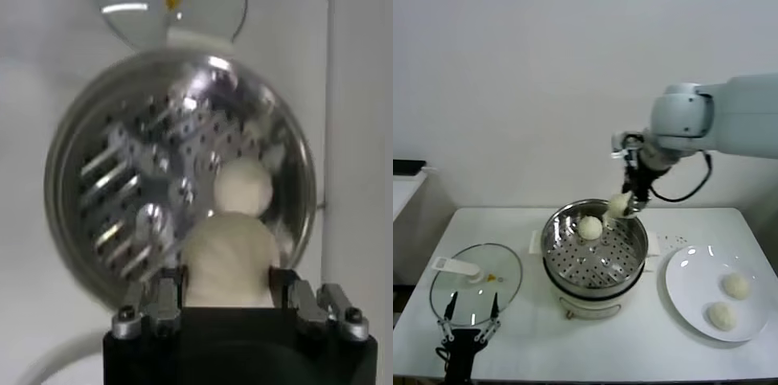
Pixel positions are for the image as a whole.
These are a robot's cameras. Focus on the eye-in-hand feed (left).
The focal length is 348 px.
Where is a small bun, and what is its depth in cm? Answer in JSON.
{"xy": [245, 184], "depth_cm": 41.3}
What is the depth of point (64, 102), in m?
0.544
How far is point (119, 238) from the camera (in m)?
0.404
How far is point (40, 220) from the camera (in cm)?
51.7
